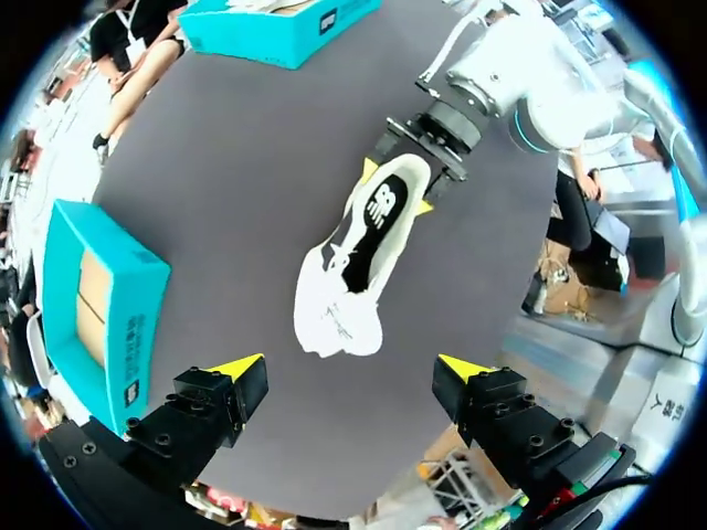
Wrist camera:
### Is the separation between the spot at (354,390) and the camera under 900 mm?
yes

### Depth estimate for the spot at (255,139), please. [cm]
approximately 31.2 cm

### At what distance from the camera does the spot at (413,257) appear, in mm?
approximately 365 mm

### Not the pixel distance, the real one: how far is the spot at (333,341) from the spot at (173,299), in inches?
approximately 11.1 in

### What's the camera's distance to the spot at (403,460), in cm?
approximately 40.8 cm

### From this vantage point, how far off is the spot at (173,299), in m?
approximately 0.311 m

